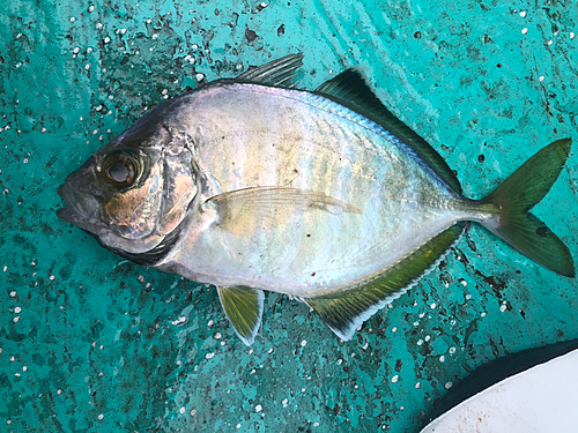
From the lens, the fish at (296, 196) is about 28.1 cm away.
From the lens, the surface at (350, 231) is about 29.2 cm away.
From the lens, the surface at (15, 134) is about 34.6 cm away.
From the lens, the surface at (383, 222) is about 29.5 cm away.
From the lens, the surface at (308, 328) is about 35.3 cm away.
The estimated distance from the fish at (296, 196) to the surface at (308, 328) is 11.3 cm.
